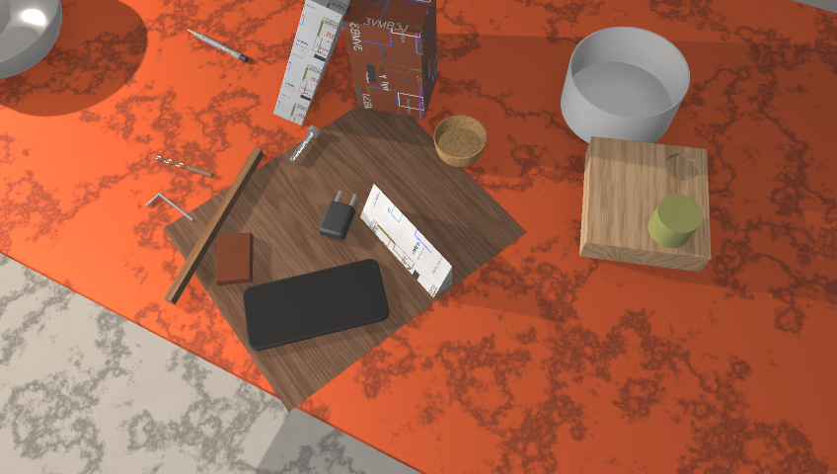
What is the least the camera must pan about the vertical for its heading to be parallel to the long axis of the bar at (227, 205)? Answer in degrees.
26 deg
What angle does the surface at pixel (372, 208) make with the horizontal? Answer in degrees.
60 deg
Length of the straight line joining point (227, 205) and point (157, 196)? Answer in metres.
0.095 m
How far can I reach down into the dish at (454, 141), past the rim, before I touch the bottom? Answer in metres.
0.021 m
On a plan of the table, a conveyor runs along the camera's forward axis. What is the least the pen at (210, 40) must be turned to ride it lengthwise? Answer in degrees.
53 deg
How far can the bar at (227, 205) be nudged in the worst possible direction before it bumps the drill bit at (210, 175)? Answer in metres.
0.035 m
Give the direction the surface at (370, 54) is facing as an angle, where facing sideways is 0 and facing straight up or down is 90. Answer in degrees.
0 deg
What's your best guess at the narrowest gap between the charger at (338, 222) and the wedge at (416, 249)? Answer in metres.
0.007 m
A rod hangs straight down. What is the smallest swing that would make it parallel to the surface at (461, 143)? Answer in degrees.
90 deg
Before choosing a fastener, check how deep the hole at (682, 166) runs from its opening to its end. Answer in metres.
0.007 m
